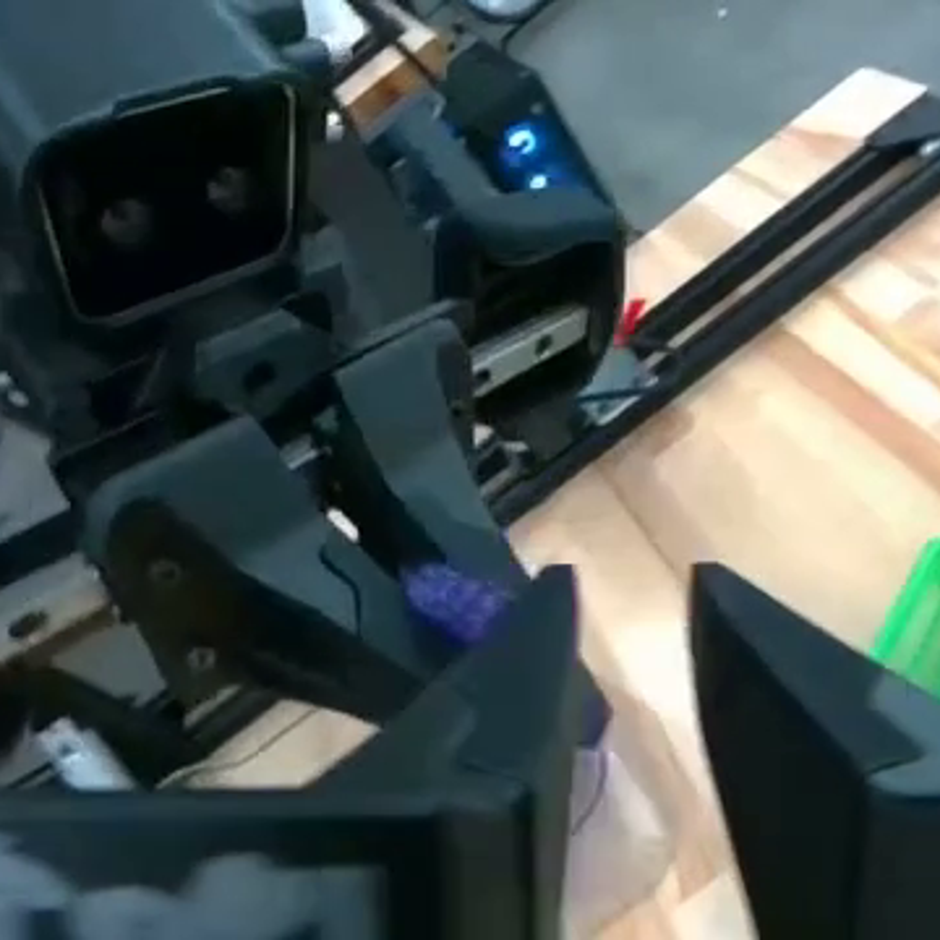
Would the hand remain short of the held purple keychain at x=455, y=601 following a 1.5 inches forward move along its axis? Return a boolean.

false

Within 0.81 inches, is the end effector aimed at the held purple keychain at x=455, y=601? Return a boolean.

false

